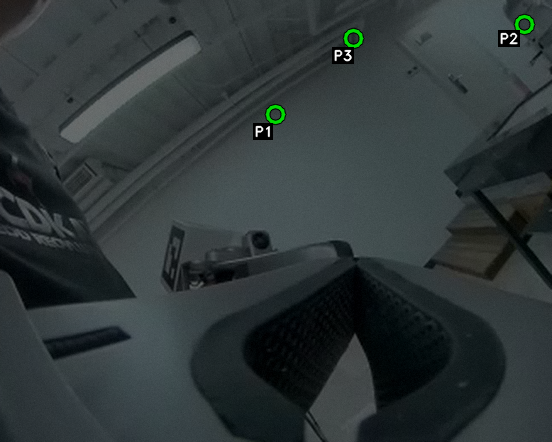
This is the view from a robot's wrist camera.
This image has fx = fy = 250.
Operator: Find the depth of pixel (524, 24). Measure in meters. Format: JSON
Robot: {"answer_m": 0.83}
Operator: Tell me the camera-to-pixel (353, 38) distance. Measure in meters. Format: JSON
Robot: {"answer_m": 2.46}
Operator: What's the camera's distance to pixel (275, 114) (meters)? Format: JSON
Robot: {"answer_m": 2.92}
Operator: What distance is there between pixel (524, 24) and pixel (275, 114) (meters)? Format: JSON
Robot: {"answer_m": 2.70}
